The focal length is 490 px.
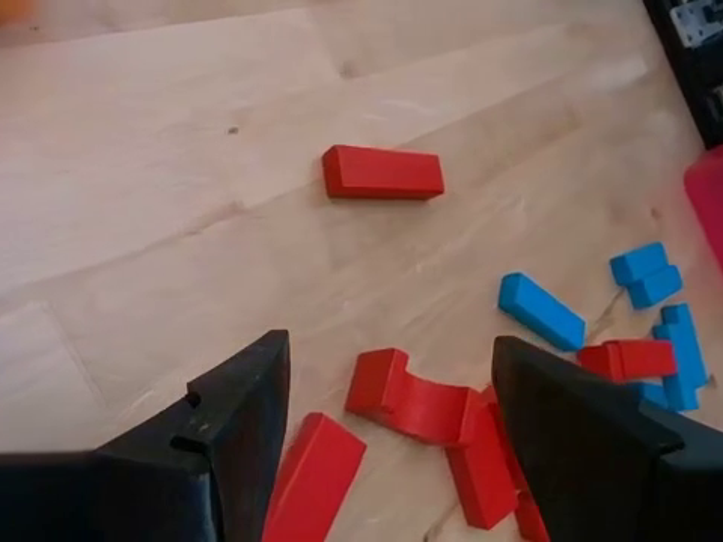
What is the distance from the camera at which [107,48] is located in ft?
0.696

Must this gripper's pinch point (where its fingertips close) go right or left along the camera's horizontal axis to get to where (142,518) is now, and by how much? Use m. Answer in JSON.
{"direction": "left", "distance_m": 0.027}

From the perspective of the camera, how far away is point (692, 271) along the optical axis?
530mm

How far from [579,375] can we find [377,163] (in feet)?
0.670

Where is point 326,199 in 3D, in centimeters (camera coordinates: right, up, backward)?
(-1.9, 3.8, -26.3)

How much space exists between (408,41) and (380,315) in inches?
7.62

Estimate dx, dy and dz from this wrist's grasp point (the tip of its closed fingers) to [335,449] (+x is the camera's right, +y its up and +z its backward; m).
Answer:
(-0.020, -0.060, -0.109)

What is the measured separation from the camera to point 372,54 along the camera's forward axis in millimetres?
309

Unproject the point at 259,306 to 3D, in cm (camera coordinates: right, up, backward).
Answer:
(-4.8, -1.7, -22.7)

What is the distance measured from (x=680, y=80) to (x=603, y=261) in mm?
379

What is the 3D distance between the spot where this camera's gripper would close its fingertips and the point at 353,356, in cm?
14.4

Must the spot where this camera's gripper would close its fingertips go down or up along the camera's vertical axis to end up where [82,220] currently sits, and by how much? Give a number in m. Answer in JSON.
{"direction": "up", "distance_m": 0.040}

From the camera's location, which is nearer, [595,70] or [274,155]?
[274,155]

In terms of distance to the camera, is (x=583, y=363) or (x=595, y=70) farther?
(x=595, y=70)

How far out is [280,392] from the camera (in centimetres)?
9.3

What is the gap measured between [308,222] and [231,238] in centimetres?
4.3

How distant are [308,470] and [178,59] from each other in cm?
19.9

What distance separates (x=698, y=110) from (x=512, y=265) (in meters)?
0.485

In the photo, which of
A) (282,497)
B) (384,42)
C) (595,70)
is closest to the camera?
(282,497)

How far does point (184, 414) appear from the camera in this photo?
67mm

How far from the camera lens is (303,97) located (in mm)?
270

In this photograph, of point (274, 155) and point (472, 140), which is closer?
point (274, 155)

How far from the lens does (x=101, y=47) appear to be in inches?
8.29

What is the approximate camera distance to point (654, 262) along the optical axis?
444 millimetres

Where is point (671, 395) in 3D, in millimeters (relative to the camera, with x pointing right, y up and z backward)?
(271, -109, -429)

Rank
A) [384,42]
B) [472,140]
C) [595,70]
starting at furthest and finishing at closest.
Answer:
[595,70] > [472,140] > [384,42]

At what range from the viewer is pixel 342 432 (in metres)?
0.223
